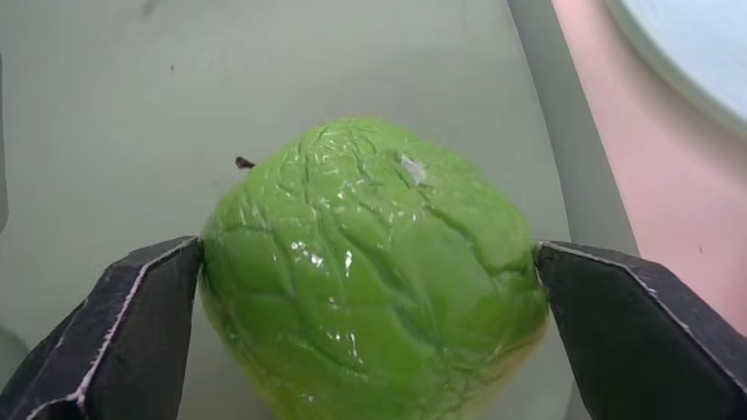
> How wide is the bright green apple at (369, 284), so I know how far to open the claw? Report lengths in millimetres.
~57 mm
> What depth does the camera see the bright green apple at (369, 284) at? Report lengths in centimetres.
~8.1 cm
